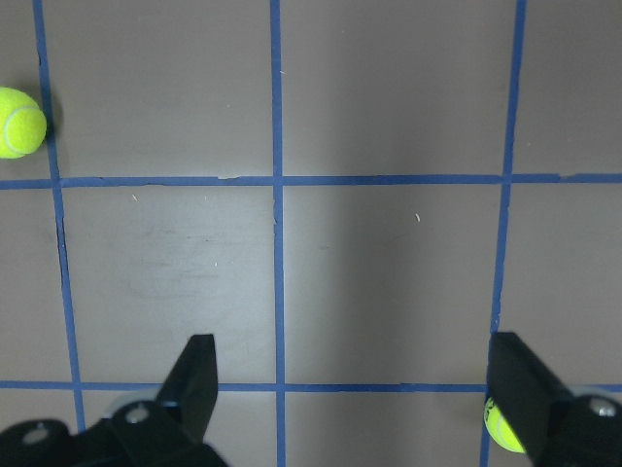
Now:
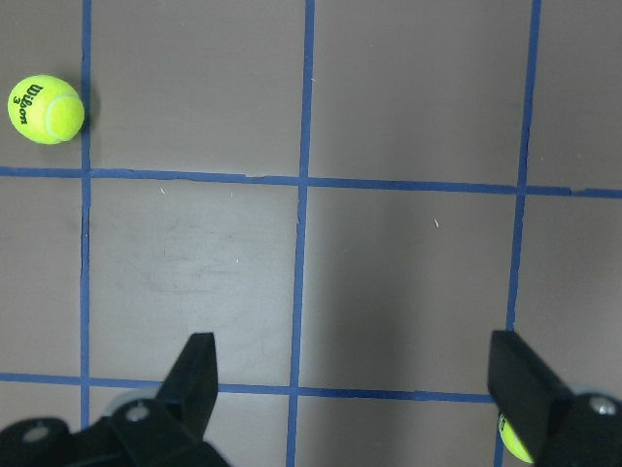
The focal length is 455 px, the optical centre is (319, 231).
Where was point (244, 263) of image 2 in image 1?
[223, 266]
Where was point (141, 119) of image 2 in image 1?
[106, 124]
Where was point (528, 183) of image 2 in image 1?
[514, 171]
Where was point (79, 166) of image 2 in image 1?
[48, 177]
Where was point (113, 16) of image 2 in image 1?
[66, 15]
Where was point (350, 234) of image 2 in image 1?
[329, 233]
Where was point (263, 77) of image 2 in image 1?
[229, 72]
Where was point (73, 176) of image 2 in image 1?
[43, 187]
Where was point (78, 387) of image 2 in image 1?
[71, 392]
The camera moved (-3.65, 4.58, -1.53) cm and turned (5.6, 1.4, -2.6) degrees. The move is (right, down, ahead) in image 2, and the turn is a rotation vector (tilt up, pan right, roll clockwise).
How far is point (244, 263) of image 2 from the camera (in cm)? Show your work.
Match in image 1: (223, 266)
Lens distortion: small
With the camera's turn undone = (223, 266) rotated by (-5.6, -1.4, 2.6) degrees = (208, 307)
Parallax in y = 307 − 263 = 44 px
Pixels from centre = 307 − 231 = 76 px
Depth = (focal length × move down − pixels from centre × move ahead) ÷ parallax = (455 × 4.58 − 76 × (-1.53)) ÷ 44 = (2083.9 − (-116.28)) ÷ 44 = 2200.18 ÷ 44 = 50.0 cm
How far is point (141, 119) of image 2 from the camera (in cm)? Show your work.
Match in image 1: (106, 124)
Lens distortion: small
With the camera's turn undone = (106, 124) rotated by (-5.6, -1.4, 2.6) degrees = (101, 159)
Parallax in x = 101 − 141 = -40 px
Pixels from centre = 101 − 319 = -218 px
Depth = (focal length × move right − pixels from centre × move ahead) ÷ parallax = (455 × (-3.65) − (-218) × (-1.53)) ÷ (-40) = (-1660.75 − 333.54) ÷ (-40) = -1994.29 ÷ (-40) = 49.9 cm
